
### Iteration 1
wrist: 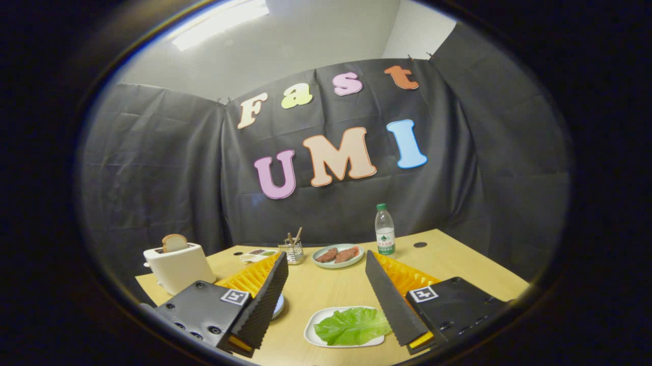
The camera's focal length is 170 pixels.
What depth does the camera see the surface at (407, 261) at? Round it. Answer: The surface at (407, 261) sits 19 inches from the camera.
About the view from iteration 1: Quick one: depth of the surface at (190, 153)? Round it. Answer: The z-distance from the camera to the surface at (190, 153) is 33 inches.
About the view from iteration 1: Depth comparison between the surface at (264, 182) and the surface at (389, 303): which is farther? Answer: Out of the surface at (264, 182) and the surface at (389, 303), the one further from the camera is the surface at (264, 182).

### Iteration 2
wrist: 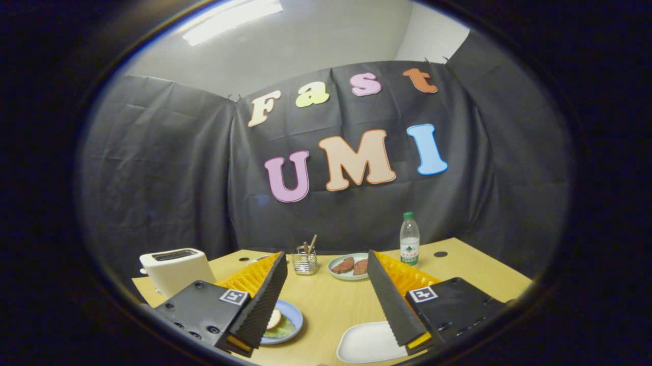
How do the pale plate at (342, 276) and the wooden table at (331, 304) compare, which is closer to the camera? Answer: For the pale plate at (342, 276) versus the wooden table at (331, 304), closer to the camera is the wooden table.
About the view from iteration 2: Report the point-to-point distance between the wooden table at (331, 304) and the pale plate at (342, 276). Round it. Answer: Going straight from the wooden table at (331, 304) to the pale plate at (342, 276) covers 6 inches.
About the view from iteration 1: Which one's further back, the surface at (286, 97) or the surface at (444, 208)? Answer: Out of the surface at (286, 97) and the surface at (444, 208), the one further from the camera is the surface at (286, 97).
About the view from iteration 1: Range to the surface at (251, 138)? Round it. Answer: The surface at (251, 138) lies at roughly 43 inches from the camera.
